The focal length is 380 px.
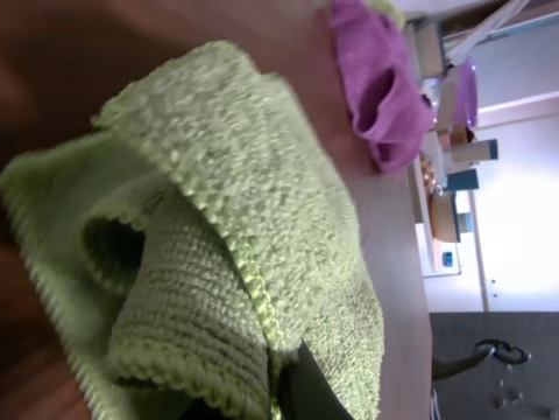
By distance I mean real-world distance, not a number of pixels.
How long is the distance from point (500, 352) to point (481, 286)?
1.79 meters

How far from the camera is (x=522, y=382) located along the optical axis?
10.267 feet

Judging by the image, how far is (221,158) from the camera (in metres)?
0.08

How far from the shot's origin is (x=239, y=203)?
80 mm

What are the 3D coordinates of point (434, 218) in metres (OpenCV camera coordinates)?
(0.516, 0.029, 1.278)

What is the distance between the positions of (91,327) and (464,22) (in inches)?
64.34

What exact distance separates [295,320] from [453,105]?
54.79 inches

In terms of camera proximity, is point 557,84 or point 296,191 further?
point 557,84

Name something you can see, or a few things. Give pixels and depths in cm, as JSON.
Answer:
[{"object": "purple cloth", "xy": [377, 70], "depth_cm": 43.1}]

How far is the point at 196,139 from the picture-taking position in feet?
0.25

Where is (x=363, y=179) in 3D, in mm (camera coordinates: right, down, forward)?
(100, -37, 455)

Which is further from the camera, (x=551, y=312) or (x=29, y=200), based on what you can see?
(x=551, y=312)

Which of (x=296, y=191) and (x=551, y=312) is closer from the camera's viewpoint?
(x=296, y=191)

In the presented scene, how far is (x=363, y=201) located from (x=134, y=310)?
39.1cm

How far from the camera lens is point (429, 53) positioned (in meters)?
1.19

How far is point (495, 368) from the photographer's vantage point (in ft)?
10.54

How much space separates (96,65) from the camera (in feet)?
0.38

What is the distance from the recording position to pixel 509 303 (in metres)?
3.46
